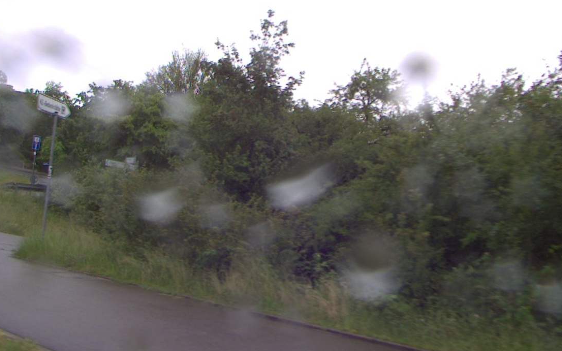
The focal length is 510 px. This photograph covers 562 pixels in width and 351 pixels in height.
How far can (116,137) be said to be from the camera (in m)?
28.1

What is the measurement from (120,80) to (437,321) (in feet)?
78.2

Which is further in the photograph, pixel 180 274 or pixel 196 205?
pixel 196 205

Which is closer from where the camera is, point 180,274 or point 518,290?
point 518,290

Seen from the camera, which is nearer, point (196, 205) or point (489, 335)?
point (489, 335)

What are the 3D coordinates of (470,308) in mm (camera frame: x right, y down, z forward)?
(2593, 1757, 6869)

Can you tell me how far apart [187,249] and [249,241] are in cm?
127

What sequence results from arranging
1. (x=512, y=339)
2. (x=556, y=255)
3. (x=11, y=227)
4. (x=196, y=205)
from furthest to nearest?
(x=11, y=227), (x=196, y=205), (x=556, y=255), (x=512, y=339)

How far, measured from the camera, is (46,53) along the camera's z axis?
6.73 metres

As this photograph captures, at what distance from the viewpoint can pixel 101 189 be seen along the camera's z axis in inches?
521

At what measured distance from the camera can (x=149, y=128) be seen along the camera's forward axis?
85.1ft

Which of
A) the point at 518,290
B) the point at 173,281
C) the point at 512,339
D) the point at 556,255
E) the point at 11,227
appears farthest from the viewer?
the point at 11,227

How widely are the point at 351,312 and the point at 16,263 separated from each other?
6.64 m

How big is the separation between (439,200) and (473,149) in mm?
990

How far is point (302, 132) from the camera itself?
629 inches

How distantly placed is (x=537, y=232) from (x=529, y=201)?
1.48ft

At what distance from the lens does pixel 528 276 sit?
6755 mm

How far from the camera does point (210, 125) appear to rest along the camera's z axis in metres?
12.5

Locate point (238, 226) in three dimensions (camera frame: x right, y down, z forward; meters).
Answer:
(-0.70, 0.81, 8.32)

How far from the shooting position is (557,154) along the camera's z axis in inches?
335

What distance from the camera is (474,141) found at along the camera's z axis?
27.4 feet

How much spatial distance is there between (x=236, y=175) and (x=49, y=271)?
4.63 m

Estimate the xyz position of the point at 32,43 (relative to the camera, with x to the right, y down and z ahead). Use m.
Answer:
(-3.22, -1.63, 6.71)
